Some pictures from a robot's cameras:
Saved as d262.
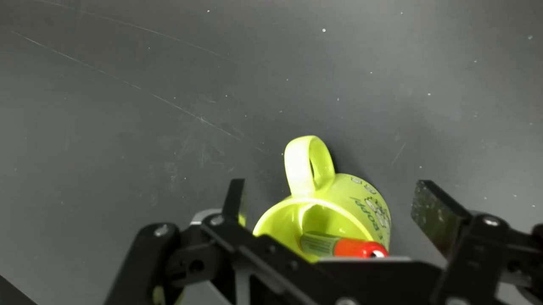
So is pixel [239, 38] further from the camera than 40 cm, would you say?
No.

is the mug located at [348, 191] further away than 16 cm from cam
Yes.

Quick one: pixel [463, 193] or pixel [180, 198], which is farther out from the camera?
pixel [180, 198]

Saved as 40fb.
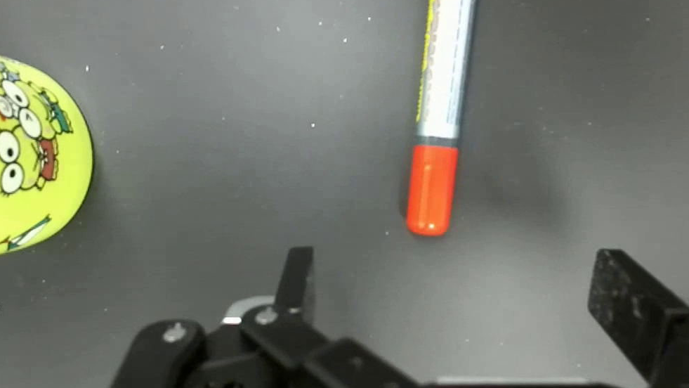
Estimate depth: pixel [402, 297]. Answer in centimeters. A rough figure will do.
23

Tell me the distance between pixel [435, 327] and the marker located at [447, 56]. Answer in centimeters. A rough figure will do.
12

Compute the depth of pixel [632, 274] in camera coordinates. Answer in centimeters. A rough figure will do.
14

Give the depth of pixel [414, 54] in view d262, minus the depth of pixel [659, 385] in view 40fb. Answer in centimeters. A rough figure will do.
16

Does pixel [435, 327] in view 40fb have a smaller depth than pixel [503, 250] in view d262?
No.

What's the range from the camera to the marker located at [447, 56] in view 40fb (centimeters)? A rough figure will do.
20

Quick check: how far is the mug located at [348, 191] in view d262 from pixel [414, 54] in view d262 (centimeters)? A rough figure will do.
12

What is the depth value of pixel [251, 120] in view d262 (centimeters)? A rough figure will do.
30

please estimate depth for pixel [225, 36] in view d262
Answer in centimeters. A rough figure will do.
30

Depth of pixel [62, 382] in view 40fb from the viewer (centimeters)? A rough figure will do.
24

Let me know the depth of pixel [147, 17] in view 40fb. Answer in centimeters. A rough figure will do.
23

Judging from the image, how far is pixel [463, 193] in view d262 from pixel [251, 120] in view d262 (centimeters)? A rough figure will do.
19

